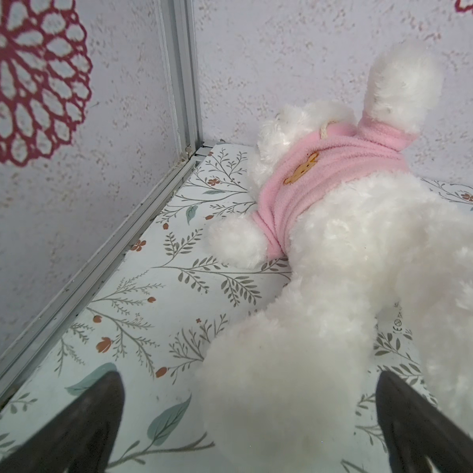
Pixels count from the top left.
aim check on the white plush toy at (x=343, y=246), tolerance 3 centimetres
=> No
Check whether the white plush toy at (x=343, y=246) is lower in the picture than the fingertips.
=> No
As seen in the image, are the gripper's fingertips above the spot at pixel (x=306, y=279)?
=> No
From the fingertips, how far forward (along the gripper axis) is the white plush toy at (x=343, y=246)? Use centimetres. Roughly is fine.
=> 9 centimetres
